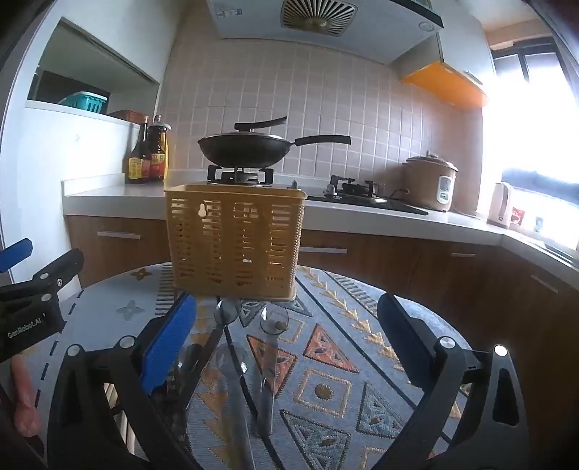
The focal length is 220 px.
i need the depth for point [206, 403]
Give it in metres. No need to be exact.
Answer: approx. 0.14 m
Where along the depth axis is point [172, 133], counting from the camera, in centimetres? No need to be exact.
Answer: approx. 88 cm
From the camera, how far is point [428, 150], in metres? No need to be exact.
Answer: approx. 1.03 m
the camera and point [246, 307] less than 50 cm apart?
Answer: yep
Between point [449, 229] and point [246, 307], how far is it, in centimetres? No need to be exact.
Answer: approx. 56 cm
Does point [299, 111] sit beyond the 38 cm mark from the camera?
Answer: yep
